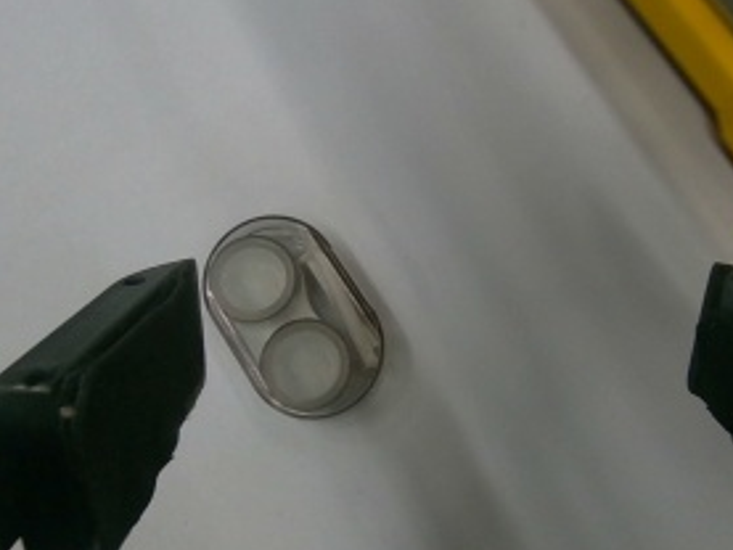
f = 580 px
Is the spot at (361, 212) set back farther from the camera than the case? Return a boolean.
true
